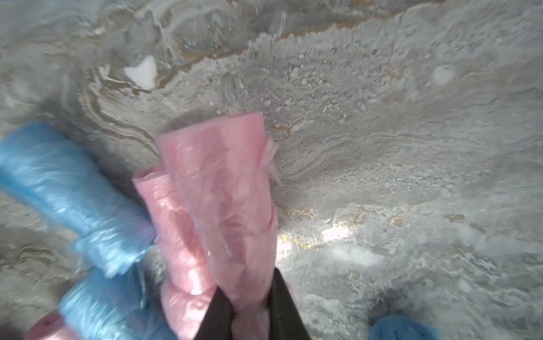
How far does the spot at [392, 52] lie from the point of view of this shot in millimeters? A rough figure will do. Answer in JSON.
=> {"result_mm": 125}
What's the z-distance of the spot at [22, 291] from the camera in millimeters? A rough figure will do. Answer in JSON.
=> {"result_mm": 159}
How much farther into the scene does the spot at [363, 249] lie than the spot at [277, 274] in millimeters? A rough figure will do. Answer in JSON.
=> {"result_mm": 58}
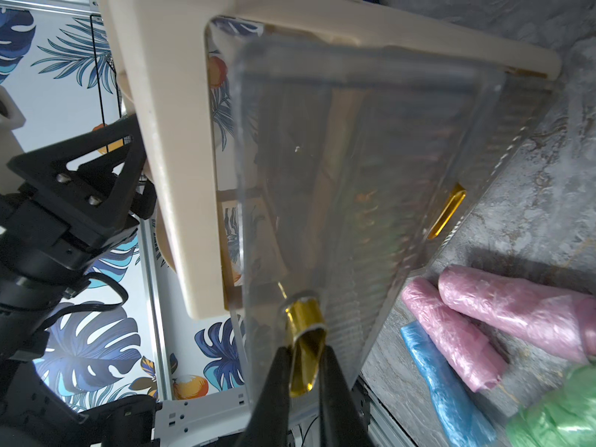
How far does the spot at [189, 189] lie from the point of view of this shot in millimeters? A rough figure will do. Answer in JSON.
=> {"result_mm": 119}
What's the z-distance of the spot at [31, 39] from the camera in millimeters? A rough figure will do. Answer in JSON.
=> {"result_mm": 550}
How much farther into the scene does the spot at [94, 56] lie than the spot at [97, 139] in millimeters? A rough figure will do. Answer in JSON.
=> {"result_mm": 384}
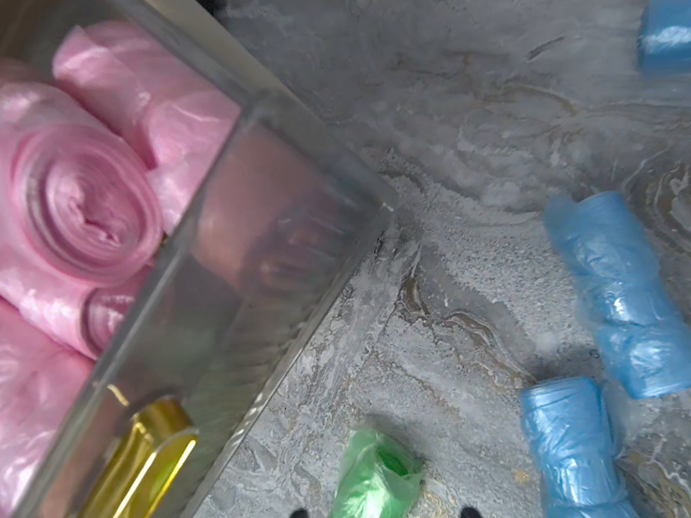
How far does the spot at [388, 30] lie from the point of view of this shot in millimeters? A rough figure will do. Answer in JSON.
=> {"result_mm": 337}
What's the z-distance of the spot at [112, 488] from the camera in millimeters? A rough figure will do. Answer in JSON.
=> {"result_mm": 97}
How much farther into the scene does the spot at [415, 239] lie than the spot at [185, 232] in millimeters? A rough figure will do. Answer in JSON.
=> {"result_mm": 213}
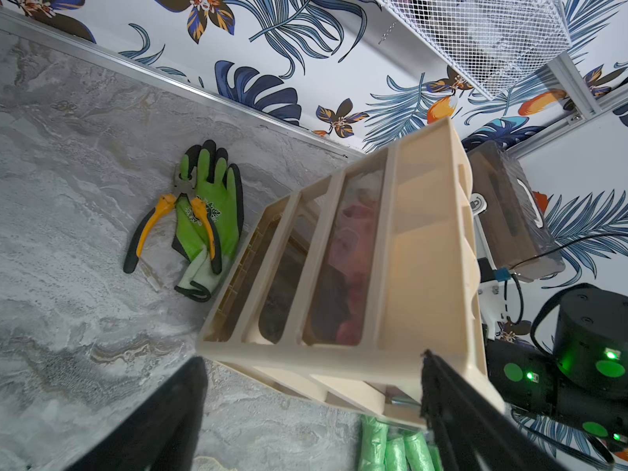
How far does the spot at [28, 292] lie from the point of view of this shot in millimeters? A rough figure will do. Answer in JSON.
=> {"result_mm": 271}
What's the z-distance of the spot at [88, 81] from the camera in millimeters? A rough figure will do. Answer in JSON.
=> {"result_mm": 367}
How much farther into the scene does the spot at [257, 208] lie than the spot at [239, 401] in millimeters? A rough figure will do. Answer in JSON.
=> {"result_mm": 111}
